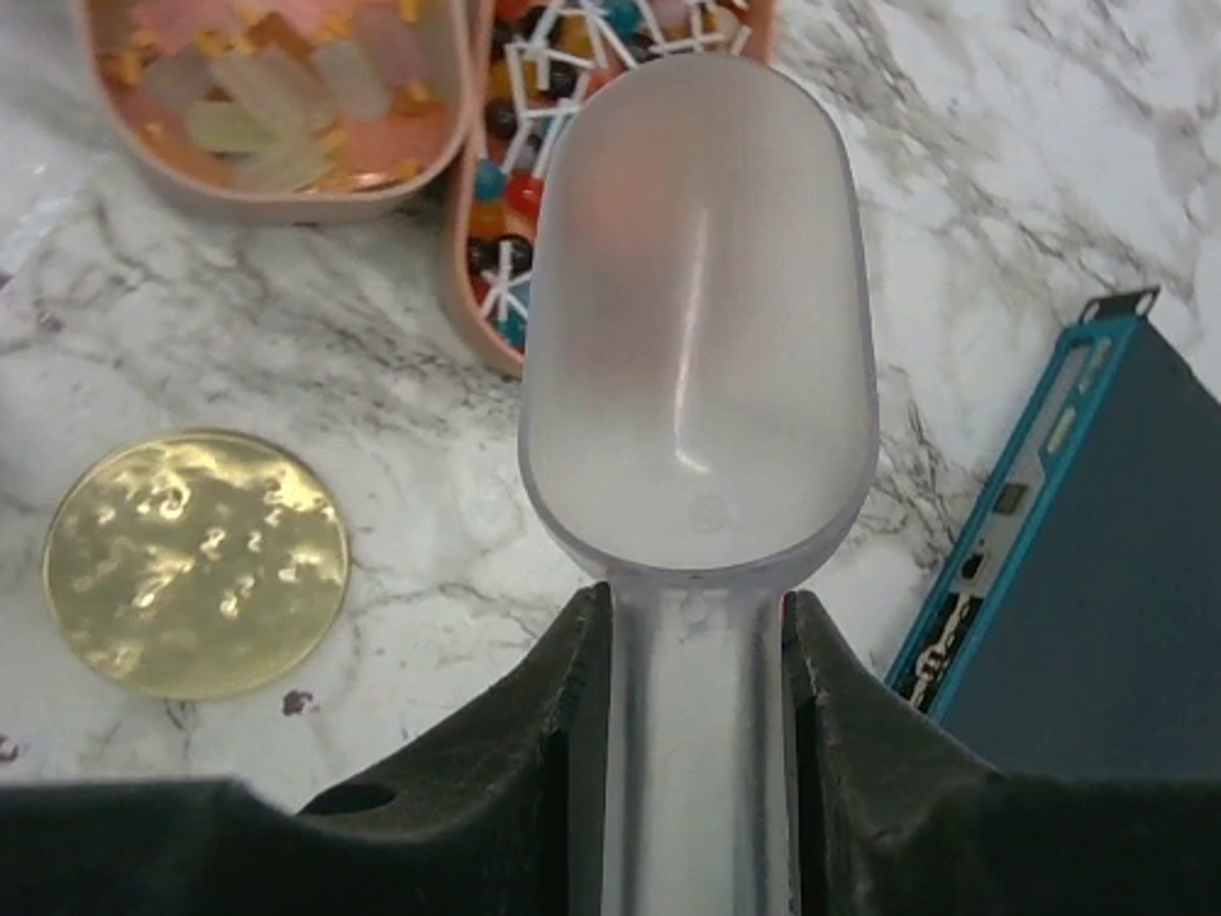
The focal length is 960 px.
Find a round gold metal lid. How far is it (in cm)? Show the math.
Position in the image: (196, 560)
Edges: (196, 431), (196, 697)
Size in the image = 697 - 431 = 266 px
True size ~ 8.2 cm
Distance from the camera = focal length * true size / size in the image = 960 * 8.2 / 266 = 29.6 cm
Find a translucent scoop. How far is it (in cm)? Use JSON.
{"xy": [702, 401], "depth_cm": 15.2}
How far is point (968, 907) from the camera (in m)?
0.038
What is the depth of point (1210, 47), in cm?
51.7
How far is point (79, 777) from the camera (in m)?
0.291
